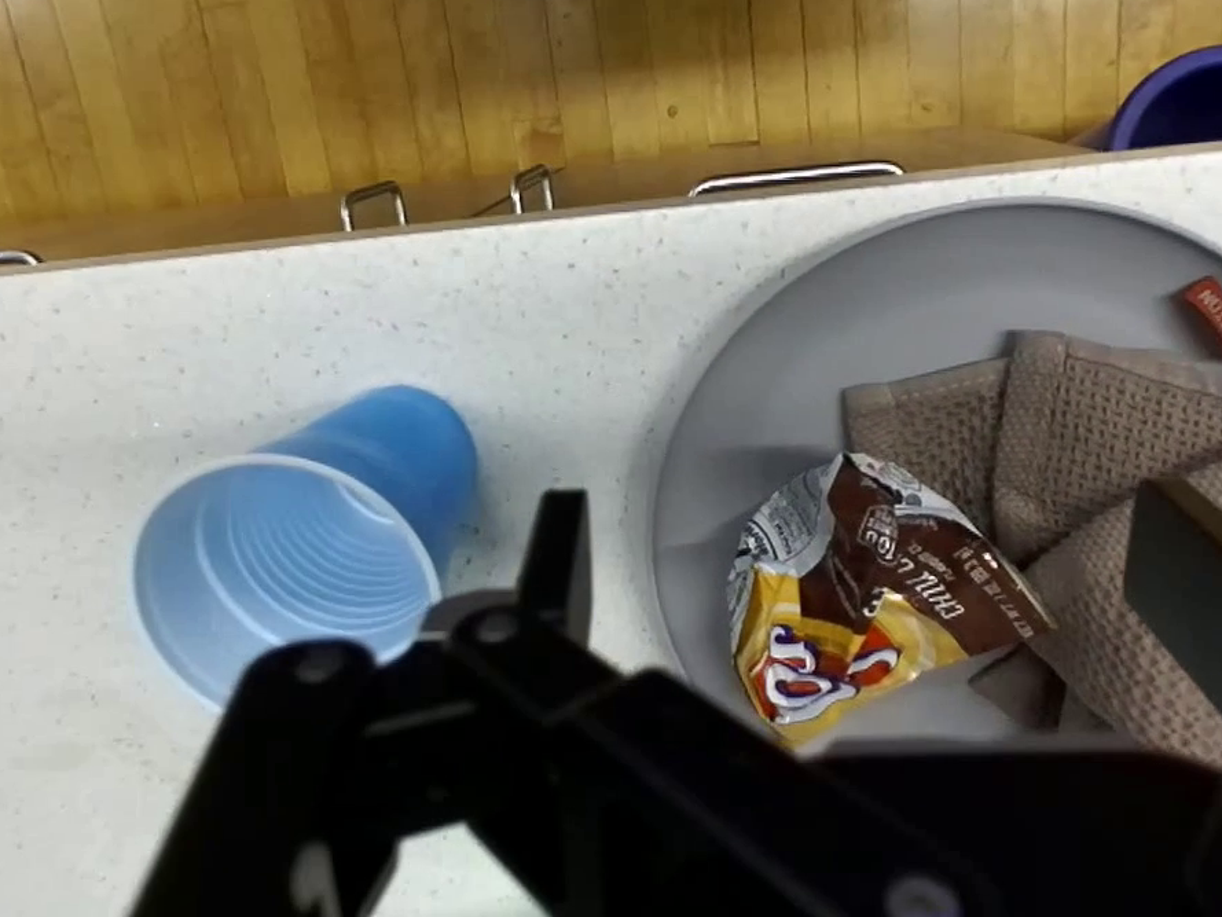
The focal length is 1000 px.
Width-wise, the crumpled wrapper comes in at 9.6 cm.
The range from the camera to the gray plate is 36.1 cm.
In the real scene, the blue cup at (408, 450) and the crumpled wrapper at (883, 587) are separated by 17.0 cm, point to point.
